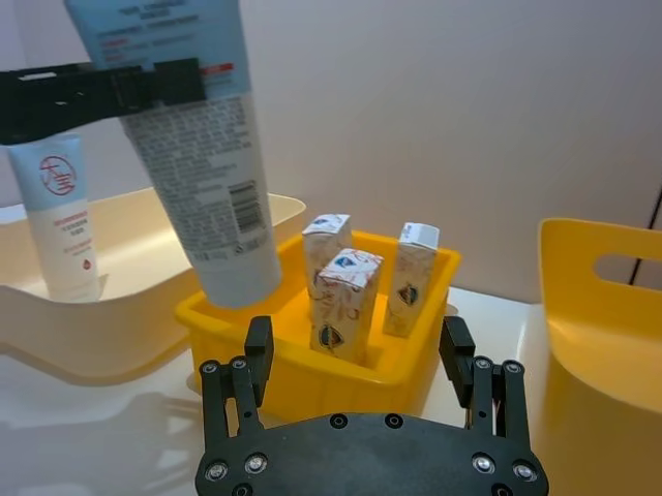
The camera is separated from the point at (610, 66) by 38.4 cm.
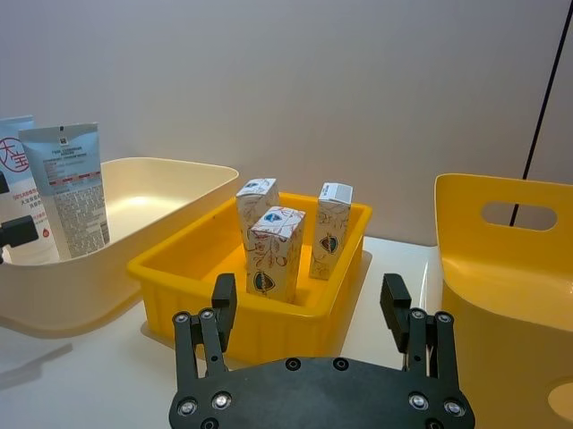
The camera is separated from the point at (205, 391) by 11.1 cm.
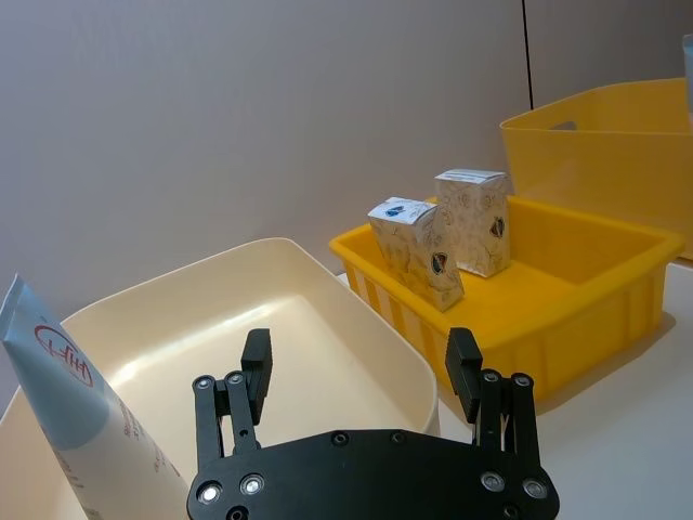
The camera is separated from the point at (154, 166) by 41.8 cm.
